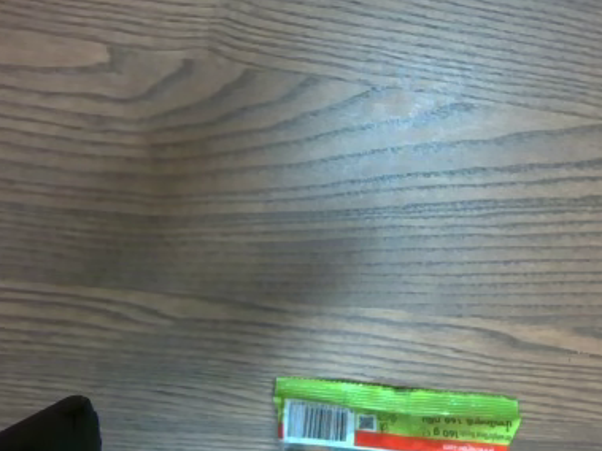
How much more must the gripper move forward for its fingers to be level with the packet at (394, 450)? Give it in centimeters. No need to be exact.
15 centimeters
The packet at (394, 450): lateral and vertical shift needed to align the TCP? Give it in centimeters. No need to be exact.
right: 2 centimeters and down: 17 centimeters
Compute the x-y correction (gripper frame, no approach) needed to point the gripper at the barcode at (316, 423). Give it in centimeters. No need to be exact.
left: 3 centimeters and down: 15 centimeters
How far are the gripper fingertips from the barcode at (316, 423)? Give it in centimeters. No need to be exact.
21 centimeters
